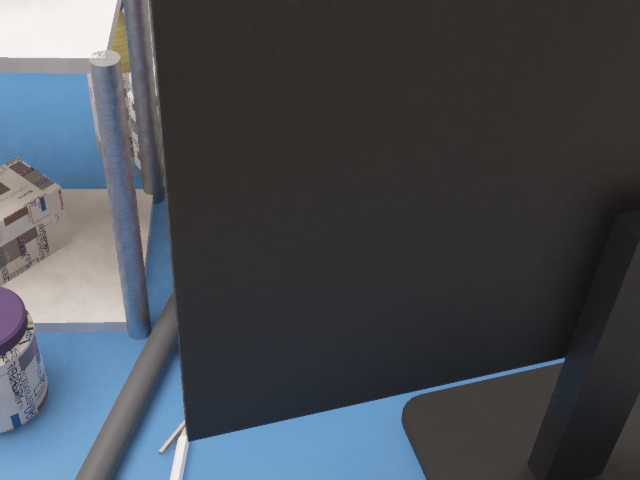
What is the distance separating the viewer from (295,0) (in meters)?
0.389

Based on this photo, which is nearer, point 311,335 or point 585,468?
point 311,335

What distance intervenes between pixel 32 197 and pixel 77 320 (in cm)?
12.2

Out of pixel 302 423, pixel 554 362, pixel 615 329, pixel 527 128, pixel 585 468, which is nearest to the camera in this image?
pixel 527 128

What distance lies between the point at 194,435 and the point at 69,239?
37.9cm

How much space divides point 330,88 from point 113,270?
500mm

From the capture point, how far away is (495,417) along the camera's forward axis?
767 millimetres

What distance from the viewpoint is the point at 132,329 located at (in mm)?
815

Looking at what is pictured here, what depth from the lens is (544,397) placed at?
2.578 ft

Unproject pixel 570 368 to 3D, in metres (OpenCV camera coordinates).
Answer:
(0.178, 0.091, 0.639)

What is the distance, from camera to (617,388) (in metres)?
0.645

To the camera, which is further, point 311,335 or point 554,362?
point 554,362

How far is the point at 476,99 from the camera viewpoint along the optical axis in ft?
1.503

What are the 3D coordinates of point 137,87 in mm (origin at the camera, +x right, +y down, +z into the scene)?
(-176, -147, 866)

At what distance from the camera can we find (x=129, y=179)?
27.67 inches

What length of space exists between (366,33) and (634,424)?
50.3cm

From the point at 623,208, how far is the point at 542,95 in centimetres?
12.2

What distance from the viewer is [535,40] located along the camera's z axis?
444 mm

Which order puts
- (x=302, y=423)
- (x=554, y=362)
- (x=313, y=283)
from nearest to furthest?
(x=313, y=283) → (x=302, y=423) → (x=554, y=362)

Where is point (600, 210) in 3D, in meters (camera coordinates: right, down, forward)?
(0.171, -0.018, 0.547)

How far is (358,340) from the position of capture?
561 mm

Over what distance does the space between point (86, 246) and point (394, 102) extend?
52.9 cm
